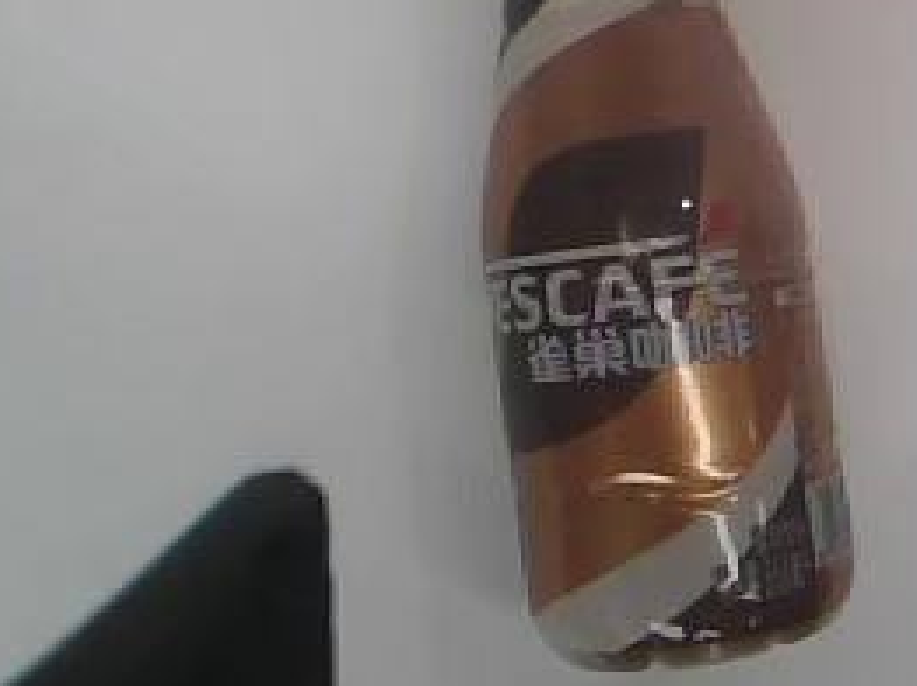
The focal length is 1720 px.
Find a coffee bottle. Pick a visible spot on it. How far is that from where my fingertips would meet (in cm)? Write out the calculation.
Where the fingertips would meet: at (716, 593), depth ≈ 12.0 cm
Coffee bottle: at (652, 306), depth ≈ 27.8 cm
Ahead = object depth - fingertip depth = 27.8 - 12.0 = 15.8 cm
Right of the fingertips ≈ -0.7 cm
Down from the fingertips ≈ -0.5 cm
Total distance = √(ahead² + right² + down²) = √(15.8² + (-0.7)² + (-0.5)²) = 15.8 cm
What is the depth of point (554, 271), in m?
0.282
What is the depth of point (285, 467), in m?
0.325
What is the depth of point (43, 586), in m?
0.319
